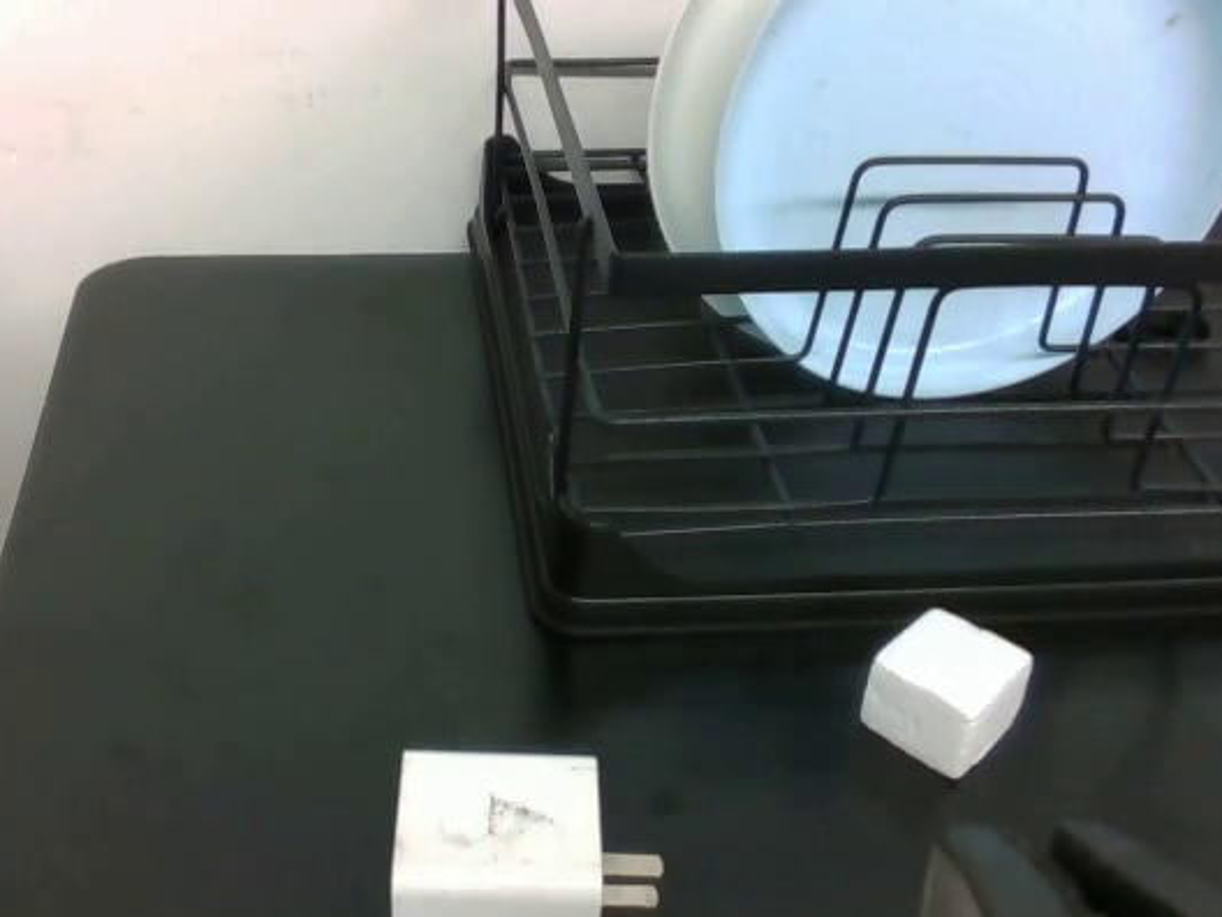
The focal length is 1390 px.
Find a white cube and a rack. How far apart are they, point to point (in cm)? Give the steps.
White cube: at (943, 686), depth ≈ 41.7 cm
Rack: at (799, 582), depth ≈ 46.9 cm
Difference across the image ≈ 4.3 cm
Depth difference = 46.9 - 41.7 = 5.2 cm
Total distance = √(difference across the image² + depth difference²) = √(4.3² + 5.2²) = 6.7 cm
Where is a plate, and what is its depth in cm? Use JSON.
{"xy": [915, 140], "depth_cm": 54.3}
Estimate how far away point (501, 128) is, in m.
0.71
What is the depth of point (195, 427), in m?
0.58
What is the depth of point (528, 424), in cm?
53.3
